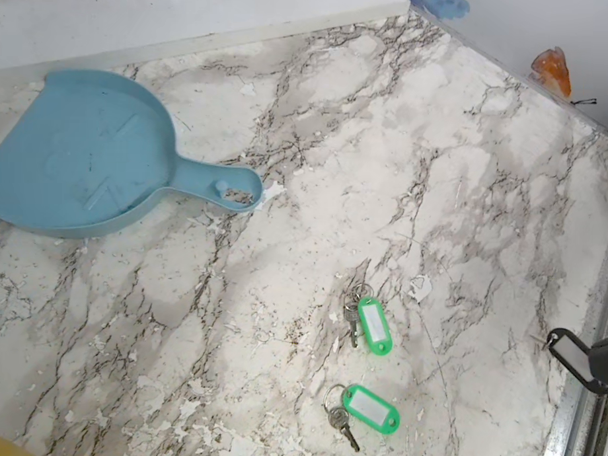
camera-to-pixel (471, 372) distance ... 13.8 inches
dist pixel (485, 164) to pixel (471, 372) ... 8.2 inches
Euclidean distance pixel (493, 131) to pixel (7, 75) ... 17.3 inches
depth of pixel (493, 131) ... 18.3 inches
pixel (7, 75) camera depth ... 17.3 inches
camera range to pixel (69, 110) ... 17.1 inches
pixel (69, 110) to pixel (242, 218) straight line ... 6.4 inches
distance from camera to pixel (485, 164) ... 17.6 inches
